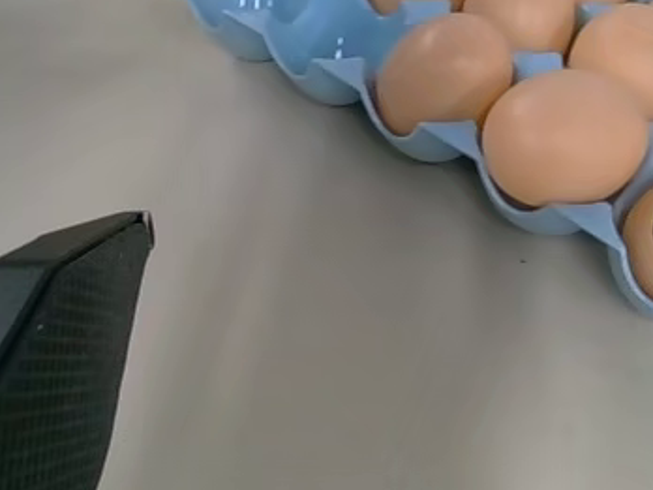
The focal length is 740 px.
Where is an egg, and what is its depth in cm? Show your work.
Location: (567, 132)
Opposite edges: (482, 142), (649, 130)
Apparent span = sqrt((649 - 482)^2 + (142 - 130)^2) = 167 px
Physical span ≈ 4.8 cm
Distance = focal length * physical span / apparent span = 740 * 4.8 / 167 = 21.3 cm
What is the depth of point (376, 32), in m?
0.275
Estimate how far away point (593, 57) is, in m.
0.245
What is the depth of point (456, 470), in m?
0.180
